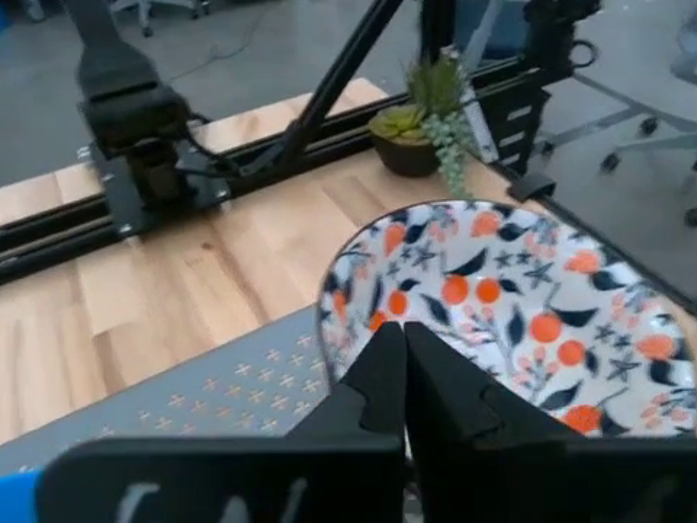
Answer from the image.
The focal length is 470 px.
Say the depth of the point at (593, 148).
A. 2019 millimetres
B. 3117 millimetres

A

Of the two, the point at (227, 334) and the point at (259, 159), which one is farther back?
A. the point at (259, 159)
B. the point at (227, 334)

A

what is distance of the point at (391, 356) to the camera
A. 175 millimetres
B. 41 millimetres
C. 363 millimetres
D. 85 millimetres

D

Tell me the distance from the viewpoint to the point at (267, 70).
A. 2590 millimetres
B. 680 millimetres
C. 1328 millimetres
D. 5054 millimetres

A

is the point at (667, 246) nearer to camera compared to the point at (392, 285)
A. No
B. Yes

A

